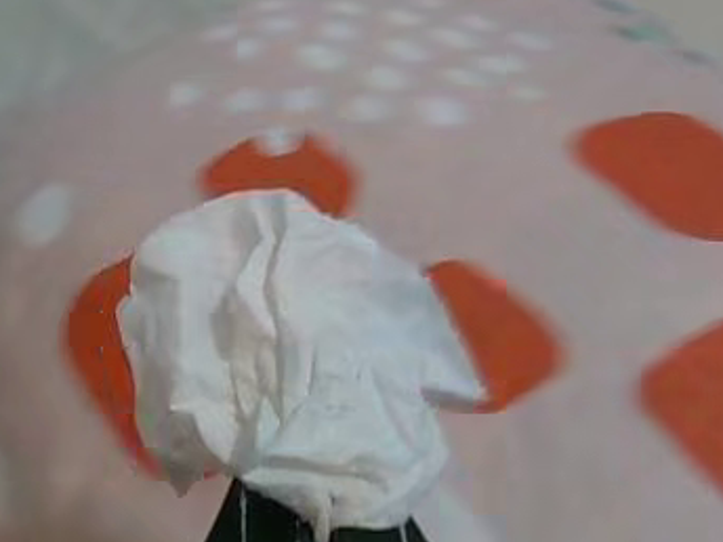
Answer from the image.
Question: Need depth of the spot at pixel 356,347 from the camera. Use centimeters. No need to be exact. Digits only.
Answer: 10

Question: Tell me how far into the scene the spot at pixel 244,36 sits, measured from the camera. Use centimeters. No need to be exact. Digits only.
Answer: 32

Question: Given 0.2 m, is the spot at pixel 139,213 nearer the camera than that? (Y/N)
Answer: N.

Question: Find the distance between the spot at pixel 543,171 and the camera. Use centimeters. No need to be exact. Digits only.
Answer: 27

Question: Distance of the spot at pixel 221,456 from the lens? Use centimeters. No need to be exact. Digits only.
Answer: 9

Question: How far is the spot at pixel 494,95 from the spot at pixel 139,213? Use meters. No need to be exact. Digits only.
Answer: 0.12

